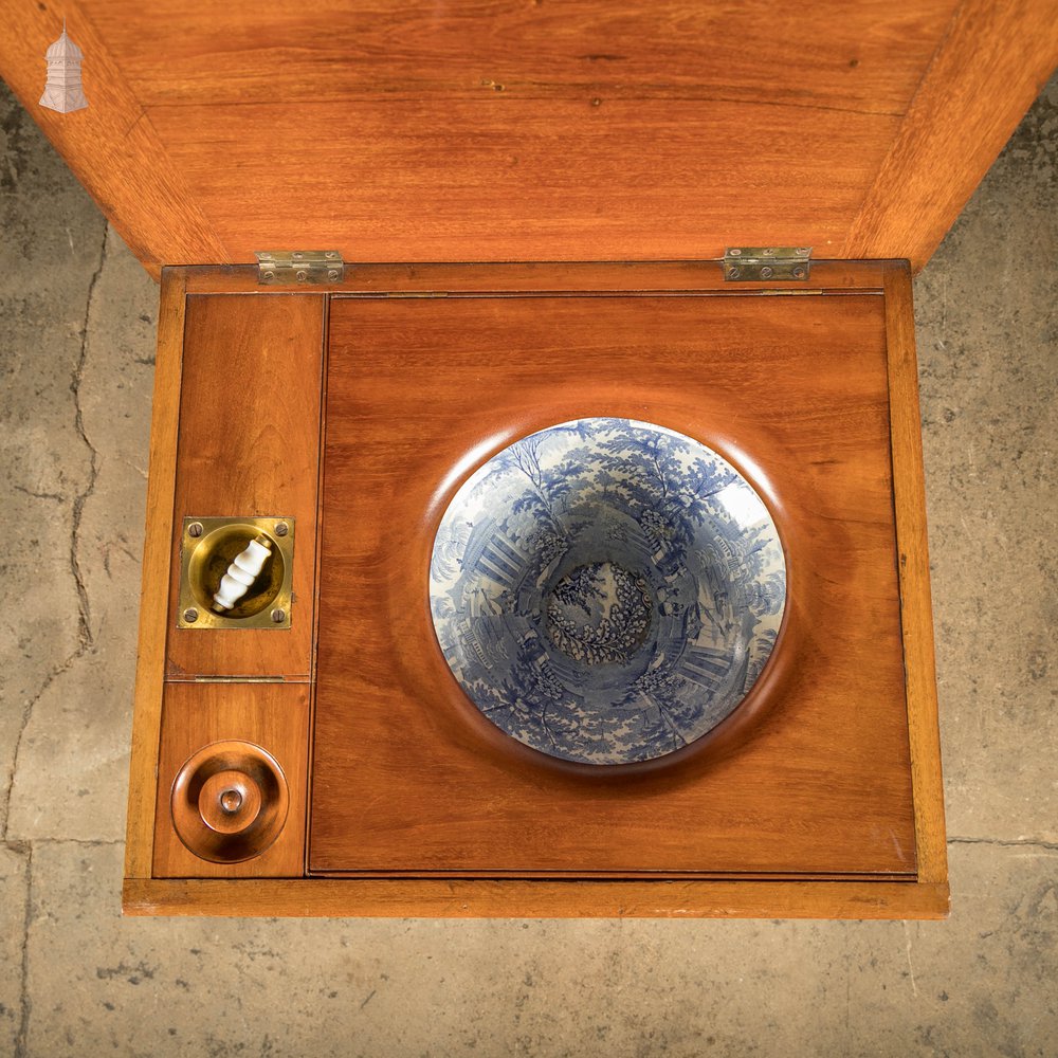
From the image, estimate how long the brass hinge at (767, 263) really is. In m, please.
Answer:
Estimated 0.066 meters.
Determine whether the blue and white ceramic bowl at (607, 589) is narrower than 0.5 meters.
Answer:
Yep.
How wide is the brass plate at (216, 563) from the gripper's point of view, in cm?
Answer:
8.5 centimeters, roughly.
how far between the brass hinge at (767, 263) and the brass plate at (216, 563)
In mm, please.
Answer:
About 475 millimeters, straight-line.
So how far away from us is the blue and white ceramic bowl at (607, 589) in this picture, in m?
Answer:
1.137 meters or so.
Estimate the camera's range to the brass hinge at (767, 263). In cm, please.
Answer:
The brass hinge at (767, 263) sits about 100.8 centimeters away.
